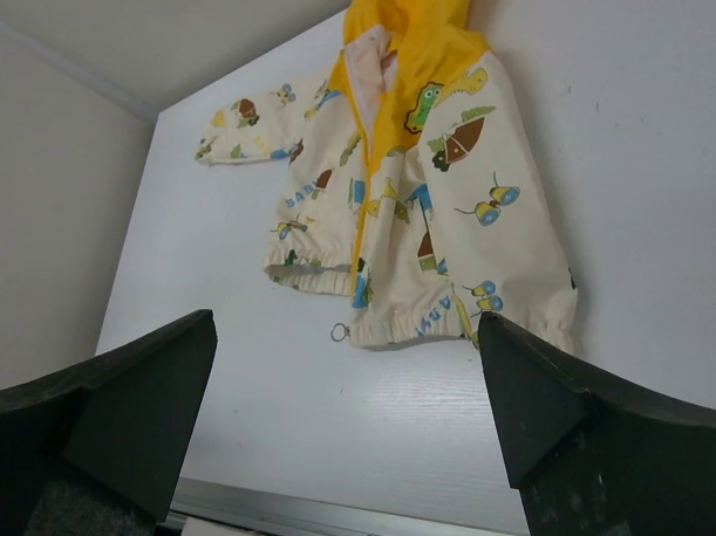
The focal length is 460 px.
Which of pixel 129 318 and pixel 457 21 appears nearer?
pixel 457 21

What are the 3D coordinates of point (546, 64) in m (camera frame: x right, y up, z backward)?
(0.197, 0.212, -0.472)

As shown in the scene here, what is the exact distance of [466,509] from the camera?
1.259ft

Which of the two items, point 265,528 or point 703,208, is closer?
point 703,208

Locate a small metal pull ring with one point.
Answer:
(340, 331)

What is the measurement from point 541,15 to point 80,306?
0.880 m

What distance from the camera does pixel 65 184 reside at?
2.836 ft

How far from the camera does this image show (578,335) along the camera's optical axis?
1.231 feet

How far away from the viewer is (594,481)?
75 millimetres

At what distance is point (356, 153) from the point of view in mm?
561

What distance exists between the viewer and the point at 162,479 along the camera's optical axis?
0.112 meters

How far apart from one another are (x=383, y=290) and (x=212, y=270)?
1.086 ft

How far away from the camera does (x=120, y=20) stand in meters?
0.778

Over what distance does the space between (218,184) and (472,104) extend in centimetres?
46.5

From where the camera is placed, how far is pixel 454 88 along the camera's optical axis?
467mm

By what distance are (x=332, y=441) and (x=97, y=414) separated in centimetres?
42.4

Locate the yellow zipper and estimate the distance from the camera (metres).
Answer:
(362, 222), 0.499 metres

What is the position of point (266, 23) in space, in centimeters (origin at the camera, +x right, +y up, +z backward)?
(-15.4, 41.3, -76.9)

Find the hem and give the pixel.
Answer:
(447,325)

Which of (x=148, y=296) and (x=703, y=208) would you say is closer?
(x=703, y=208)
